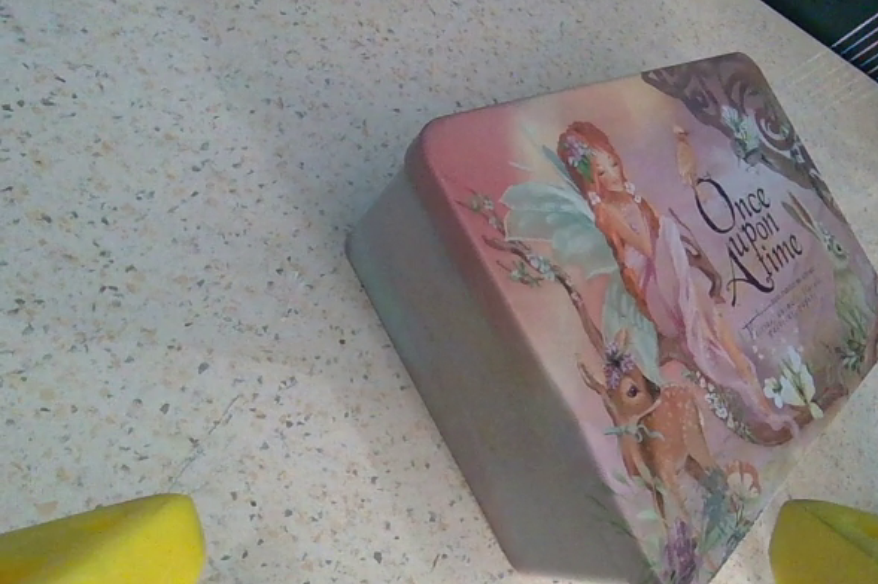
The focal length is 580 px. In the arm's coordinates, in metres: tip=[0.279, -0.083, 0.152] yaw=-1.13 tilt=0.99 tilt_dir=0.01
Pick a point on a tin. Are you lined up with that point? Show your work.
Tin: at (641, 303)
Where the gripper would land if lowered vertically: (276, 540)
Gap right in the picture ~ 0.101 m
Gap up in the picture ~ 0.082 m
Picture right, in the arm's axes = (cos(yaw), sin(yaw)) = (cos(-1.13), sin(-1.13)) = (0.427, -0.904)
Picture up, in the arm's axes = (-sin(yaw), cos(yaw)) = (0.904, 0.427)
Move = gap right * picture right + gap up * picture up = 0.101 * (0.427, -0.904) + 0.082 * (0.904, 0.427) = (0.117, -0.056) m
Goal = tip + move = (0.279, -0.083) + (0.117, -0.056) = (0.396, -0.139) m
Distance to move = sqrt(0.117**2 + (-0.056)**2) = 0.130 m
Lined up (within 0.02 m)? 0.130 >= 0.02, so no
